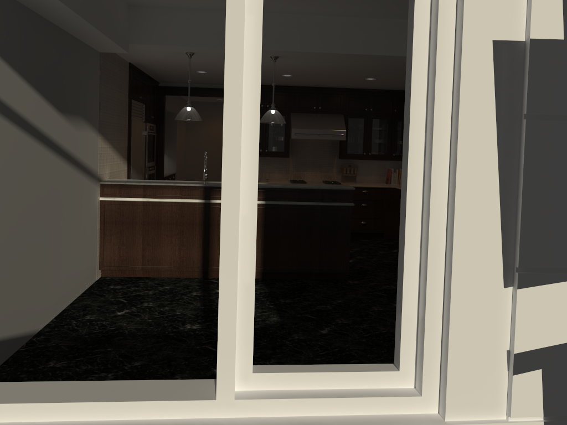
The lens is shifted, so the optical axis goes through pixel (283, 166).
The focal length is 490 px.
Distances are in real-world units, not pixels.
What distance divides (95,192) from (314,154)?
4489 millimetres

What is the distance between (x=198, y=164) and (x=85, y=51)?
7522 millimetres

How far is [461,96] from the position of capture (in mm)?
1677

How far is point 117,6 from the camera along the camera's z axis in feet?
15.7

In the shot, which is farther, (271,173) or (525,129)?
(271,173)

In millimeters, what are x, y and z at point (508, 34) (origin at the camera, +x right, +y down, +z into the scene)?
(776, -454, 1685)

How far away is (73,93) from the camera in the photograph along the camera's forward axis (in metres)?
4.52

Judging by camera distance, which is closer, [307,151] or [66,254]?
[66,254]

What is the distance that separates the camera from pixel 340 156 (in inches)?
344

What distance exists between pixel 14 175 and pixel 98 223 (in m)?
2.03

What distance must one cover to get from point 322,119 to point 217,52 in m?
3.20

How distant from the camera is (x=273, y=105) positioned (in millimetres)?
5751

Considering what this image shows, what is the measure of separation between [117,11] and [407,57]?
382 cm

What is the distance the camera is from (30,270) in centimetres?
371

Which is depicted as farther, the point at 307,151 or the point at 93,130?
the point at 307,151

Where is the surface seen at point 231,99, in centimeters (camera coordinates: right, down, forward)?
(-18, -23, 166)

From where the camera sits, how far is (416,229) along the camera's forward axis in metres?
1.80

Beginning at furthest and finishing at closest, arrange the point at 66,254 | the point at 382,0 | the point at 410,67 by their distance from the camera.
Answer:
the point at 382,0 > the point at 66,254 > the point at 410,67

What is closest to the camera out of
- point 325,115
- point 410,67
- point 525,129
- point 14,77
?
point 525,129

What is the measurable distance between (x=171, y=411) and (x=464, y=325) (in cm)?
106

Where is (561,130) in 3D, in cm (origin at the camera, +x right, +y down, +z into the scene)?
(97, -12, 170)

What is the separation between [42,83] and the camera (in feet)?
12.6

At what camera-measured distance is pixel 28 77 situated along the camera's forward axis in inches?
142
